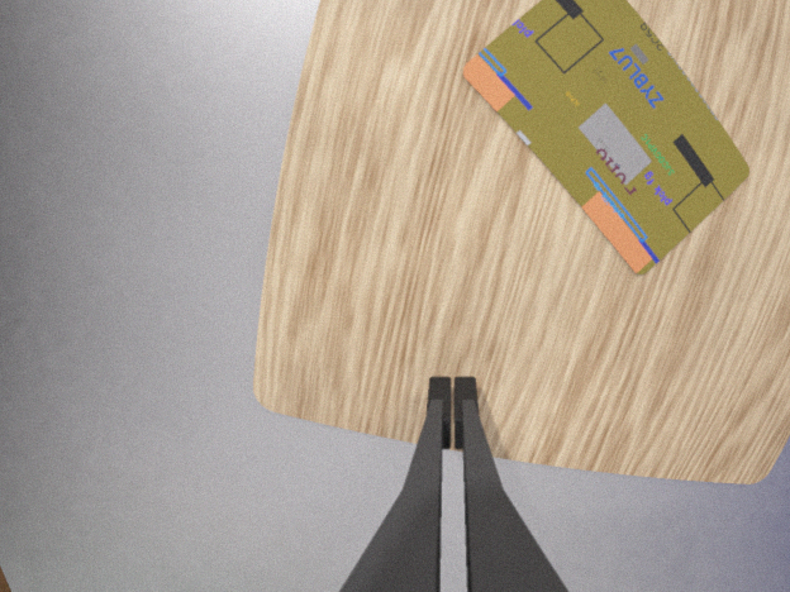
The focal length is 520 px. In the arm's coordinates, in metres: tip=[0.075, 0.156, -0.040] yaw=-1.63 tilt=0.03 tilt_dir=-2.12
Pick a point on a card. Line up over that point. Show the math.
Card: at (610, 118)
Spot straight below the gripper: (451, 378)
Gap right in the image ~ 0.047 m
Gap up in the image ~ 0.085 m
Image right, in the arm's axes = (cos(yaw), sin(yaw)) = (cos(-1.63), sin(-1.63)) = (-0.059, -0.998)
Image up, in the arm's axes = (-sin(yaw), cos(yaw)) = (0.998, -0.059)
Move = gap right * image right + gap up * image up = 0.047 * (-0.059, -0.998) + 0.085 * (0.998, -0.059) = (0.082, -0.052) m
New position = tip + move = (0.075, 0.156) + (0.082, -0.052) = (0.157, 0.104) m
Length of the move = sqrt(0.082**2 + (-0.052)**2) = 0.097 m
Lined up before the move (within 0.02 m)? 0.097 >= 0.02, so no
